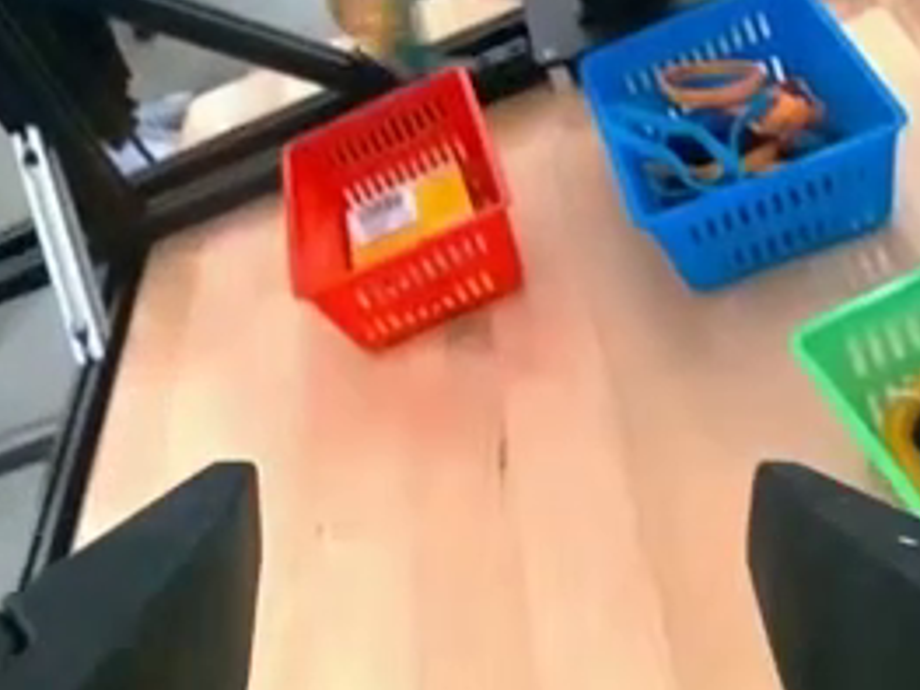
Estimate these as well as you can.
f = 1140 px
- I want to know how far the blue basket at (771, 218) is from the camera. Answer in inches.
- about 18.6 in
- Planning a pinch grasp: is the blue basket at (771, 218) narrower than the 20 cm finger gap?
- yep
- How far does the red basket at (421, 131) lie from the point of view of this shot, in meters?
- about 0.653 m
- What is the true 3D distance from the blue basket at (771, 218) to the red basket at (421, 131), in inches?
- about 9.5 in
